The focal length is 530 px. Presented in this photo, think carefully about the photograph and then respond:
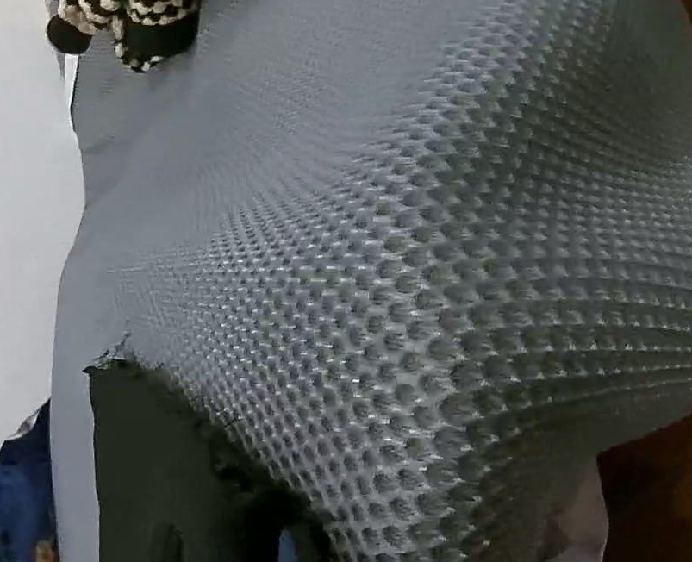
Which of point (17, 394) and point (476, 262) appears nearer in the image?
point (476, 262)

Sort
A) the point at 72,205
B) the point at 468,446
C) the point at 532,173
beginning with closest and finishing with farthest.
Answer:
1. the point at 468,446
2. the point at 532,173
3. the point at 72,205

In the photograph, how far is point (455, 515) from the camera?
9.4 cm

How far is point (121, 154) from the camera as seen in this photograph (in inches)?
20.31

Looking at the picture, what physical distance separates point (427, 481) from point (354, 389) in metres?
0.026

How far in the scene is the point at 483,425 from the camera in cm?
9.8

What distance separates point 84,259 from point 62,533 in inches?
12.24

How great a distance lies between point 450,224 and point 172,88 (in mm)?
378

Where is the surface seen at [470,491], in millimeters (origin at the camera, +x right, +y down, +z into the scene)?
(26, 39, 96)

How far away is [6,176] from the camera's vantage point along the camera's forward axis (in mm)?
571

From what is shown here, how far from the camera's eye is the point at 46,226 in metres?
0.603

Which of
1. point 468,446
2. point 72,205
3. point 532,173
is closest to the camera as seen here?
point 468,446

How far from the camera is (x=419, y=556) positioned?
9.3 centimetres

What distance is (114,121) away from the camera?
533 mm

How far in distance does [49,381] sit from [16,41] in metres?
0.477

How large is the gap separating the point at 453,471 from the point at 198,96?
12.92 inches

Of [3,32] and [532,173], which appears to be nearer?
[532,173]

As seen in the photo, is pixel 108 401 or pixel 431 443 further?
pixel 108 401

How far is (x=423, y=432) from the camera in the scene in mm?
98

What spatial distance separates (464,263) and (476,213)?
0.047 ft

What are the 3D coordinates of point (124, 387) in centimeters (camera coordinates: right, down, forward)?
(-9.6, 4.5, 21.2)

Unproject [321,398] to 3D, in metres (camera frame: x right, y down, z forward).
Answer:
(-0.006, 0.027, 0.120)

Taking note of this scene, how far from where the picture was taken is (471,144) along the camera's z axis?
0.123m
